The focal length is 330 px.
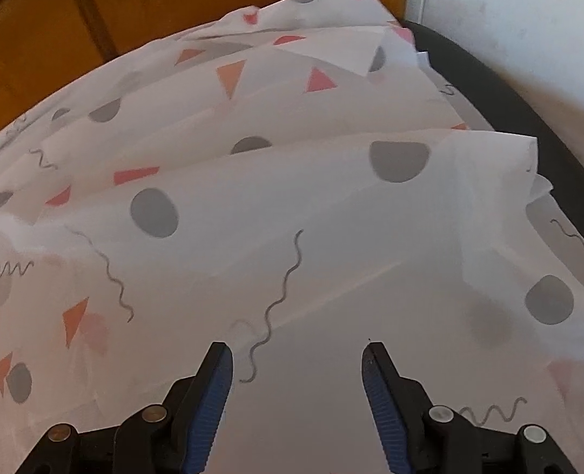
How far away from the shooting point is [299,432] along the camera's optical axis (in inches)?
5.53

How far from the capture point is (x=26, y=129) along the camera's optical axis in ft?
0.88

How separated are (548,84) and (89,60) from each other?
1.555ft

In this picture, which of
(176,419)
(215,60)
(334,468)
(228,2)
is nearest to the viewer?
(176,419)

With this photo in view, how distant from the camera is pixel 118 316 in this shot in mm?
176

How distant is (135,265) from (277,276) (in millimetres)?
90

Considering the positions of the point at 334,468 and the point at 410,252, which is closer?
the point at 334,468

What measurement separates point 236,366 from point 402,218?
0.11 m

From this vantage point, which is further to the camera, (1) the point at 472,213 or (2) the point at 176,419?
(1) the point at 472,213

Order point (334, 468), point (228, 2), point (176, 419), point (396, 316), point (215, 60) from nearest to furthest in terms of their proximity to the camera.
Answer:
point (176, 419) < point (334, 468) < point (396, 316) < point (215, 60) < point (228, 2)

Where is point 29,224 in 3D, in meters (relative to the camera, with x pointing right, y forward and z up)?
(-0.196, 0.192, 0.014)

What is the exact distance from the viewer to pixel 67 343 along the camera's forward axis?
6.66 inches

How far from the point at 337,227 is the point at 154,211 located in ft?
0.33

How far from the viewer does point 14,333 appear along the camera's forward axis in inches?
6.89

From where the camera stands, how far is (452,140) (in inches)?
5.78

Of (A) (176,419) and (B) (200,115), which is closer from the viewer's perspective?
(A) (176,419)

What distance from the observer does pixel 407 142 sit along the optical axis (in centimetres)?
15.2

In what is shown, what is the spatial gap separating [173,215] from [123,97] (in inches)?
5.08

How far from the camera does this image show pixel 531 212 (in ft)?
0.63

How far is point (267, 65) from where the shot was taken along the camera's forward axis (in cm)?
23.9

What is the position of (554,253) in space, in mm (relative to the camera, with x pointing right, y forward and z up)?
(180, 177, -8)

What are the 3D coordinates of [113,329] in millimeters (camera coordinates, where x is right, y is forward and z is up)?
(-107, 172, -53)

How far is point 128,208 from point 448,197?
0.17 m
